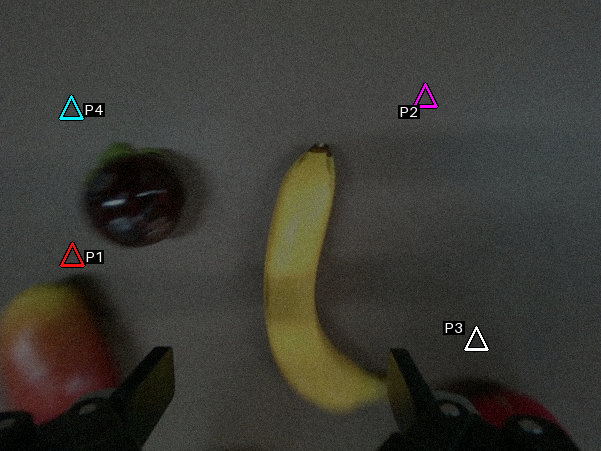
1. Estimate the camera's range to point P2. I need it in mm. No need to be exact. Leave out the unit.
240
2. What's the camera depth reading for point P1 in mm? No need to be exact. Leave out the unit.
265
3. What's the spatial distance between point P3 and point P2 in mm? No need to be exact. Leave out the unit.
178
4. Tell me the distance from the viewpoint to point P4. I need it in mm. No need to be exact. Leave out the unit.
247
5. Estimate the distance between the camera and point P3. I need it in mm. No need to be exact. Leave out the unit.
269
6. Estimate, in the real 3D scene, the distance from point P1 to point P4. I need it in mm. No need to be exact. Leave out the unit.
104
